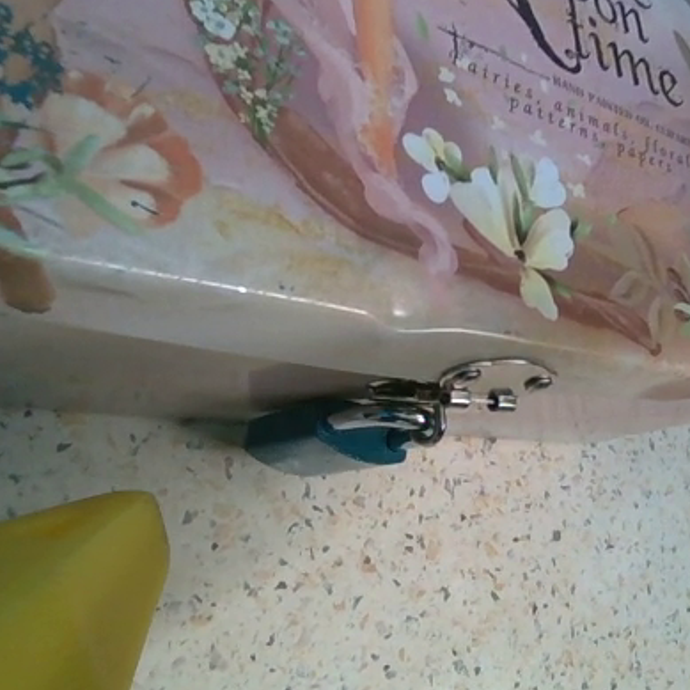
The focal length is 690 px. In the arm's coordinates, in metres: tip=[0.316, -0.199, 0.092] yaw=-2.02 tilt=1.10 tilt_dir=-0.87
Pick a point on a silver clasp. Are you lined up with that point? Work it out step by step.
Silver clasp: pixel (444, 384)
Spot straight below the gripper: (226, 564)
Gap right in the image ≈ 0.007 m
Gap up in the image ≈ 0.025 m
Image right, in the arm's axes = (cos(yaw), sin(yaw)) = (cos(-2.02), sin(-2.02)) = (-0.434, -0.901)
Image up, in the arm's axes = (-sin(yaw), cos(yaw)) = (0.901, -0.434)
Move = gap right × image right + gap up × image up = 0.007 × (-0.434, -0.901) + 0.025 × (0.901, -0.434) = (0.019, -0.017) m
Target = tip + move = (0.316, -0.199) + (0.019, -0.017) = (0.335, -0.216) m
Length of the move = √(0.019² + (-0.017)²) = 0.025 m
Lined up (within 0.02 m)? 0.025 ≥ 0.02, so no
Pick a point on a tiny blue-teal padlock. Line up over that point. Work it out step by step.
Tiny blue-teal padlock: pixel (318, 440)
Spot straight below the gripper: (226, 564)
Gap right in the image ≈ -0.001 m
Gap up in the image ≈ 0.021 m
Image right, in the arm's axes = (cos(yaw), sin(yaw)) = (cos(-2.02), sin(-2.02)) = (-0.434, -0.901)
Image up, in the arm's axes = (-sin(yaw), cos(yaw)) = (0.901, -0.434)
Move = gap right × image right + gap up × image up = -0.001 × (-0.434, -0.901) + 0.021 × (0.901, -0.434) = (0.019, -0.008) m
Target = tip + move = (0.316, -0.199) + (0.019, -0.008) = (0.335, -0.207) m
Length of the move = √(0.019² + (-0.008)²) = 0.021 m
Lined up already (within 0.02 m)? 0.021 ≥ 0.02, so no
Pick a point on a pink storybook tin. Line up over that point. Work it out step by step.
Pink storybook tin: pixel (412, 119)
Spot straight below the gripper: (226, 564)
Gap right in the image ≈ -0.013 m, after correcting for the viewing angle (in raw pixels, the point is right of the landing spot)
Gap up in the image ≈ 0.060 m
Image right, in the arm's axes = (cos(yaw), sin(yaw)) = (cos(-2.02), sin(-2.02)) = (-0.434, -0.901)
Image up, in the arm's axes = (-sin(yaw), cos(yaw)) = (0.901, -0.434)
Move = gap right × image right + gap up × image up = -0.013 × (-0.434, -0.901) + 0.060 × (0.901, -0.434) = (0.060, -0.014) m
Target = tip + move = (0.316, -0.199) + (0.060, -0.014) = (0.376, -0.213) m
Length of the move = √(0.060² + (-0.014)²) = 0.062 m
Lined up already (within 0.02 m)? 0.062 ≥ 0.02, so no
